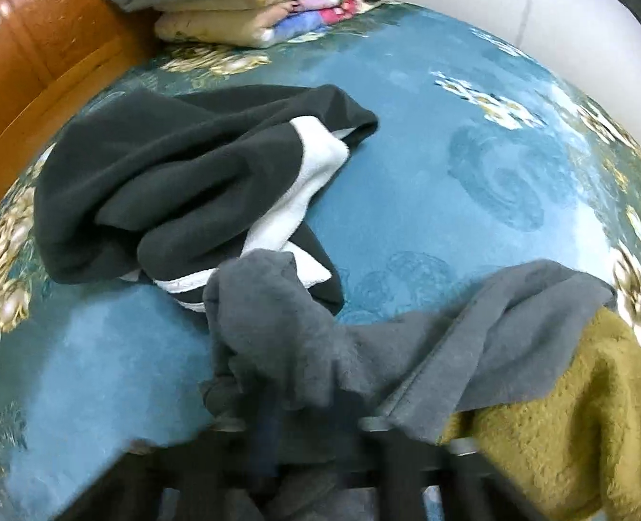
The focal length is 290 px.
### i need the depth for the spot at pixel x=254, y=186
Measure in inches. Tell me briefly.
The depth of the spot at pixel x=254, y=186 is 6.2 inches.

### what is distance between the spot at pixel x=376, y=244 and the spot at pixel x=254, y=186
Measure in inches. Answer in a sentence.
The actual distance between the spot at pixel x=376, y=244 and the spot at pixel x=254, y=186 is close to 5.5 inches.

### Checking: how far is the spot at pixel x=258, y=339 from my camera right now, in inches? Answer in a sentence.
The estimated depth of the spot at pixel x=258, y=339 from the camera is 4.3 inches.

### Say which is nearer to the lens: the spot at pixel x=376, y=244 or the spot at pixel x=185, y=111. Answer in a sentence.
Comparing the spot at pixel x=376, y=244 with the spot at pixel x=185, y=111, the nearer to the camera is the spot at pixel x=185, y=111.

